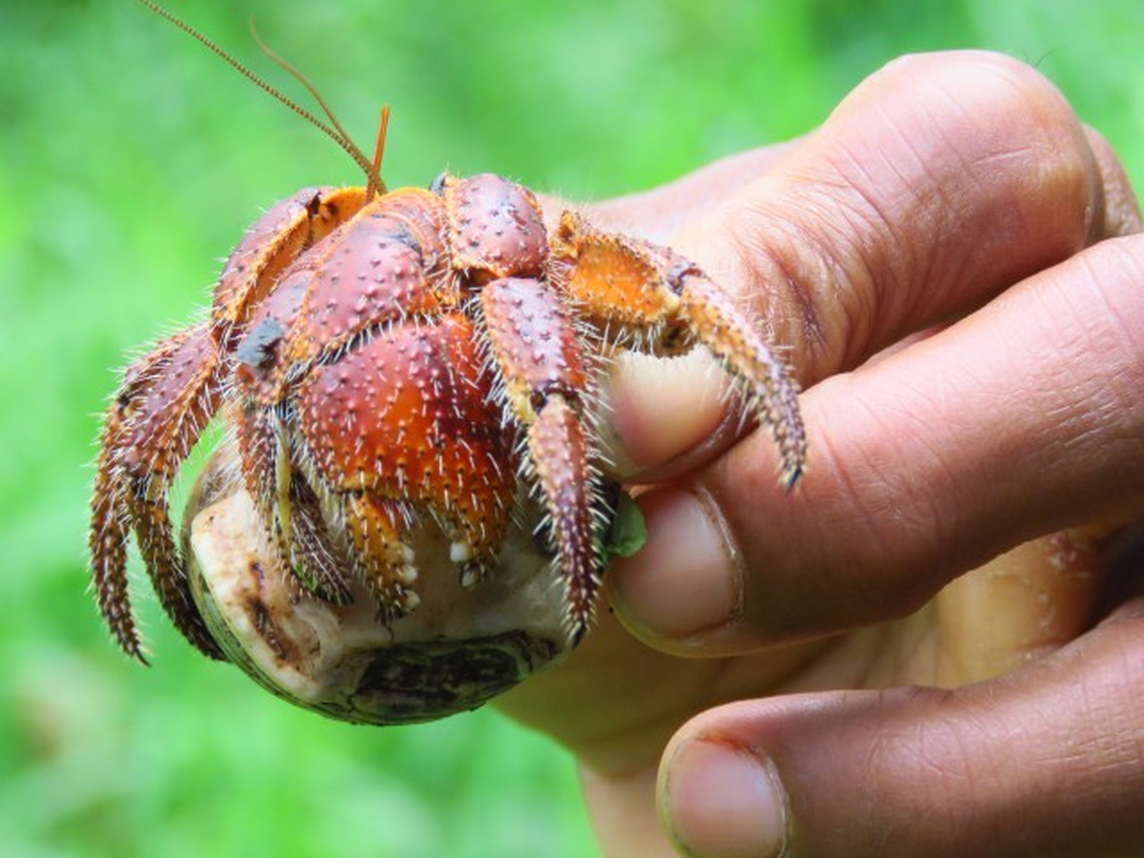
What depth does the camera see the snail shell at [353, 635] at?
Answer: ~0.170 metres
